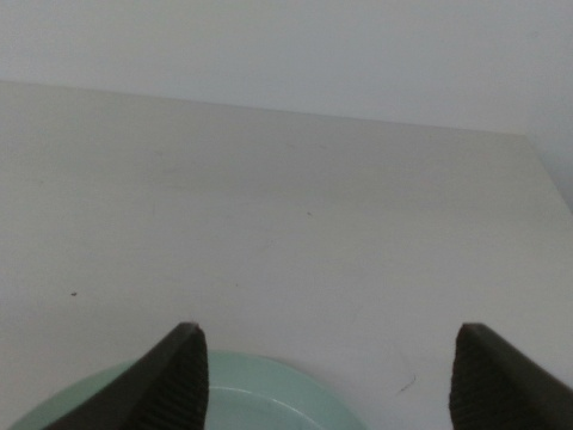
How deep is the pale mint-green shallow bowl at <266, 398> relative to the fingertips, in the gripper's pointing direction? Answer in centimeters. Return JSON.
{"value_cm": 12.8}
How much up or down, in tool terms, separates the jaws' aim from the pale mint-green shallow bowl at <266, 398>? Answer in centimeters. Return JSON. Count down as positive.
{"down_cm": 11.5}
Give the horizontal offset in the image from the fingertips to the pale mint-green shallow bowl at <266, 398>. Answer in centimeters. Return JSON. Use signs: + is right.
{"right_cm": -2.7}
